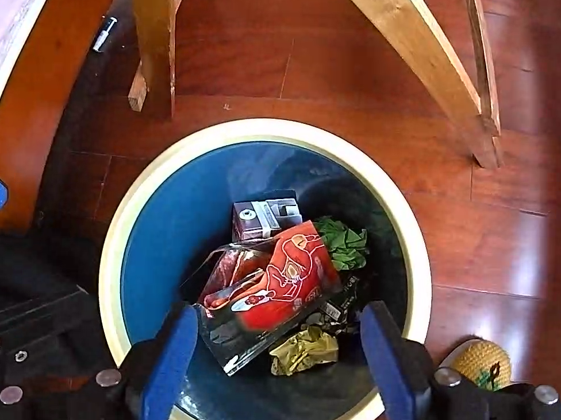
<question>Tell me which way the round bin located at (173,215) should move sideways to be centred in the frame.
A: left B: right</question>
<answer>B</answer>
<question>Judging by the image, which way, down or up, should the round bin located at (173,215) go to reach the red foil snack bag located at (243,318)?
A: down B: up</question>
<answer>A</answer>
